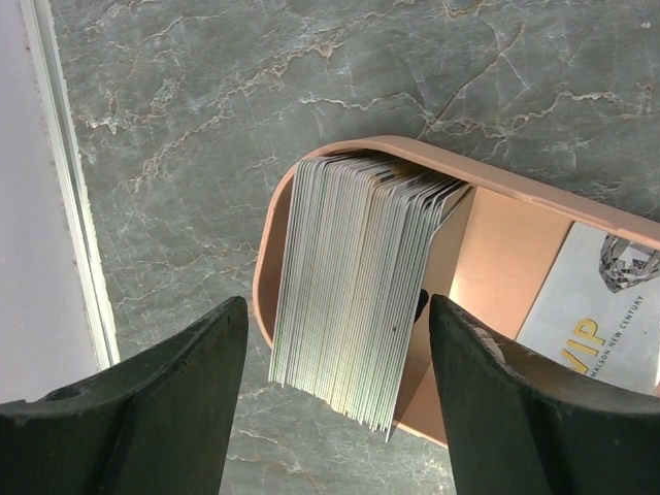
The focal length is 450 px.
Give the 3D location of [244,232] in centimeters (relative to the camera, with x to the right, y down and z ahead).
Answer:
(-4.3, -0.8, 22.5)

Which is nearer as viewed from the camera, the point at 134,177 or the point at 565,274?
the point at 565,274

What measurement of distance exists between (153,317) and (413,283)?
0.190 m

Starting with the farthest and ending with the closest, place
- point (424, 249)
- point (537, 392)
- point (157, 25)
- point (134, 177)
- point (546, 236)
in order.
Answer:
1. point (134, 177)
2. point (157, 25)
3. point (546, 236)
4. point (424, 249)
5. point (537, 392)

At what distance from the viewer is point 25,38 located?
287mm

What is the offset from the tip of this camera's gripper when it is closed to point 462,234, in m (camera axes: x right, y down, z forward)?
(0.051, -0.024, 0.028)

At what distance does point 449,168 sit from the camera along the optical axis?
0.452 ft

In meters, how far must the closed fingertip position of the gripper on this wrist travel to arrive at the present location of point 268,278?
0.027

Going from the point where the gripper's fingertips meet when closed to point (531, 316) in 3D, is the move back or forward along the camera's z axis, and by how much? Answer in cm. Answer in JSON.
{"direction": "forward", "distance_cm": 3.1}

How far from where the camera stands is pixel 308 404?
0.243 metres

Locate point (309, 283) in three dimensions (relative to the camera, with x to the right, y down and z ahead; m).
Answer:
(-0.007, 0.012, 0.147)

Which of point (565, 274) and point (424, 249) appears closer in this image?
point (424, 249)

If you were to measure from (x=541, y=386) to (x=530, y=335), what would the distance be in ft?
0.393

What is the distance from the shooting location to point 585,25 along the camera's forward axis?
14.8cm

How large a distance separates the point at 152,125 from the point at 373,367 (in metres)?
0.166

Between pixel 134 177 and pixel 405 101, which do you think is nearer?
pixel 405 101

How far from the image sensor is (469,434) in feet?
0.331

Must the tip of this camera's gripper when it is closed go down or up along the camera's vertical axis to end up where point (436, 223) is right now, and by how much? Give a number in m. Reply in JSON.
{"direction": "up", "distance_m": 0.026}

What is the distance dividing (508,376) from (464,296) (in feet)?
0.368

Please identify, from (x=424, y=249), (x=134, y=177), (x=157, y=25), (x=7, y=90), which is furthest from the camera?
(x=7, y=90)

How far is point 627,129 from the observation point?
152 millimetres

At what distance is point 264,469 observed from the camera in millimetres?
271

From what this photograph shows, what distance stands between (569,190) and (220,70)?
15.7 centimetres

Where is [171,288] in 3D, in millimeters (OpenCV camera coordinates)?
(-90, 23, 254)

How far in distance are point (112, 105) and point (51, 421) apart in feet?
0.720

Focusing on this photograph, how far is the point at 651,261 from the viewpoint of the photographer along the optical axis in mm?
158

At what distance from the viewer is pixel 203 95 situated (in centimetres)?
21.0
